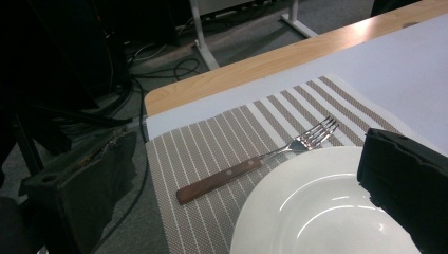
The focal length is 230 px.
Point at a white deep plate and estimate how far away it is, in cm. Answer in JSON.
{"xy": [310, 214], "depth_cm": 20.7}
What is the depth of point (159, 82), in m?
1.459
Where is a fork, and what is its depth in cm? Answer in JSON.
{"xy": [306, 141], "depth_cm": 27.8}
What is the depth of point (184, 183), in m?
0.261
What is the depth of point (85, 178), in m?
0.061
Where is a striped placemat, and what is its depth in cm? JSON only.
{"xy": [203, 147], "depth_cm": 29.1}
